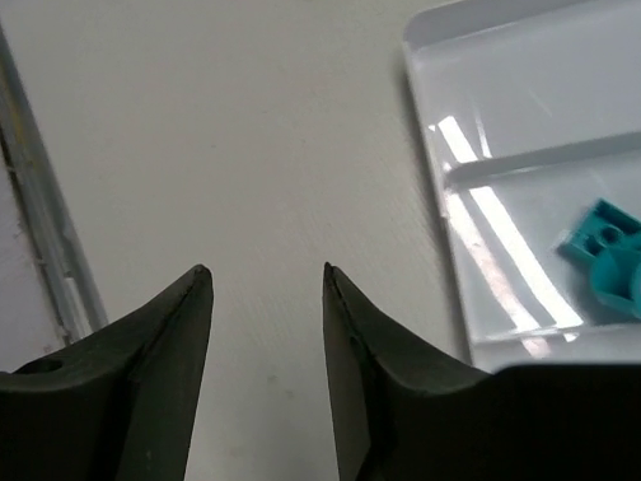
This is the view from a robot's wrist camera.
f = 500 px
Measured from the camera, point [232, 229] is 36 centimetres away.
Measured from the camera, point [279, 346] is 34 centimetres away.
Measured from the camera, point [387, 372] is 8 centimetres away.
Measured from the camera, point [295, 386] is 33 centimetres away.
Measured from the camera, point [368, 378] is 7 centimetres away.
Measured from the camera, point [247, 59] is 38 centimetres away.
